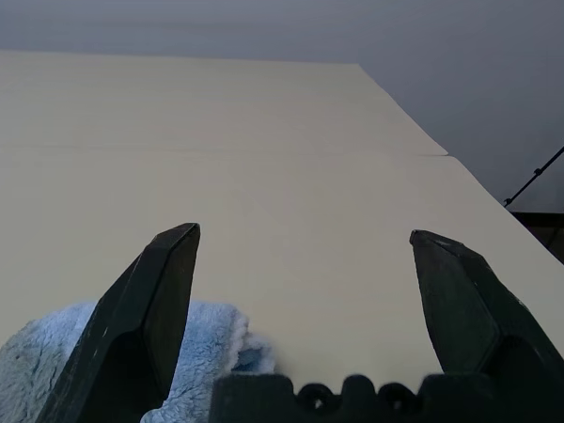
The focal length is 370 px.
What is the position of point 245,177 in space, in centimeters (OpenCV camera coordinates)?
(-3.7, -3.5, 37.9)

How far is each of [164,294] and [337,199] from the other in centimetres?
27.0

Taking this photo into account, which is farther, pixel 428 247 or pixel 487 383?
pixel 428 247

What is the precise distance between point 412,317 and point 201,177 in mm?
243

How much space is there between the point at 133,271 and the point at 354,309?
6.82 inches

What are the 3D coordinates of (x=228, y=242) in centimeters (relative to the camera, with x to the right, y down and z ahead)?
(-4.2, 2.4, 29.0)

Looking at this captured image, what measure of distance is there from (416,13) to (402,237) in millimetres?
776

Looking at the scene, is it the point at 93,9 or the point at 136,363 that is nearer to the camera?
the point at 136,363

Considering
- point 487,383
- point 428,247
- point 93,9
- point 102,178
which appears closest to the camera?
point 487,383

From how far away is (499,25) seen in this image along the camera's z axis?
0.908 meters

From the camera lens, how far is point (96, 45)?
78.4 cm

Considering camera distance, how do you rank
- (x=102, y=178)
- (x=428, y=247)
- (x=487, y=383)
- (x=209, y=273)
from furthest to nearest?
(x=102, y=178) > (x=209, y=273) > (x=428, y=247) > (x=487, y=383)

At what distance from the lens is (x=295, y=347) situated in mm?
210

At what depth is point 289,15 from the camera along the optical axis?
81.3cm

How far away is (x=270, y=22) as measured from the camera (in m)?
0.813

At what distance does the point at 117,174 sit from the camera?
382mm

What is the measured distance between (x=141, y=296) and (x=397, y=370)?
6.46 inches

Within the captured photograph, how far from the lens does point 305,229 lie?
302mm

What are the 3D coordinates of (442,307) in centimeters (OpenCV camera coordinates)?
(4.3, 2.6, 10.0)

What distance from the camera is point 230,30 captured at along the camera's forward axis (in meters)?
0.809

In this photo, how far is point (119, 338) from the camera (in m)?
0.070

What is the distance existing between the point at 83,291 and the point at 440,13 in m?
0.958
